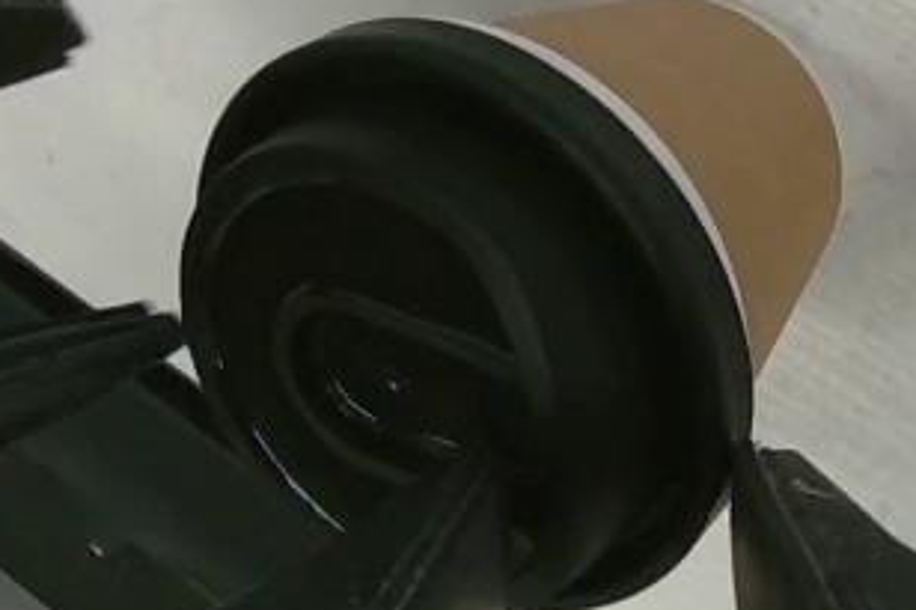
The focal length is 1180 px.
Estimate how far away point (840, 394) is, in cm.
24.7
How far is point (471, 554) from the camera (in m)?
0.117
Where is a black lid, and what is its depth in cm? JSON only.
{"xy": [438, 257], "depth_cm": 13.7}
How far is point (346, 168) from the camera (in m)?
0.137
